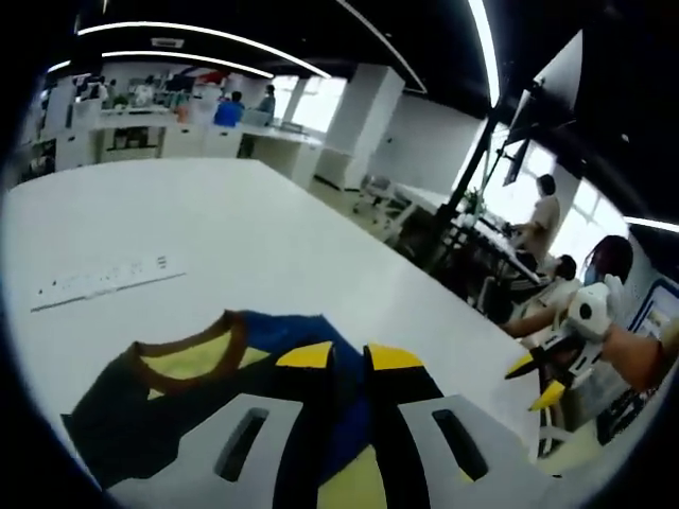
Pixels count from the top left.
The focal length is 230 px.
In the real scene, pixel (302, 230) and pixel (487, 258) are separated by 1.67 meters, point to point.
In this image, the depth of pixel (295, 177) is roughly 2.62 meters.
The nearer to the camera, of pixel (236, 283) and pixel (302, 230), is pixel (236, 283).
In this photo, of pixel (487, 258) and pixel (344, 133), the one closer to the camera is pixel (487, 258).
